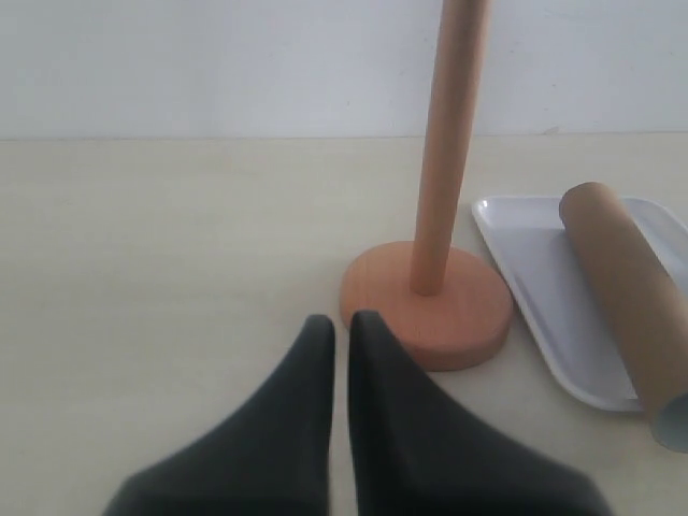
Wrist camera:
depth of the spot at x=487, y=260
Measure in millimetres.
Estimated at 462 millimetres.

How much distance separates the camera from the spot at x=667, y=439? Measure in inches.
The depth is 11.8 inches.

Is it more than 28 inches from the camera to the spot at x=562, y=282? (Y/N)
N

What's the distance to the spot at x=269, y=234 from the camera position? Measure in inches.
Depth: 19.2 inches.

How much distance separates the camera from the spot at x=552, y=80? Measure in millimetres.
It's 661 millimetres away.

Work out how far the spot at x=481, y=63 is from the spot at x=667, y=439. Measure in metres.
~0.234 metres

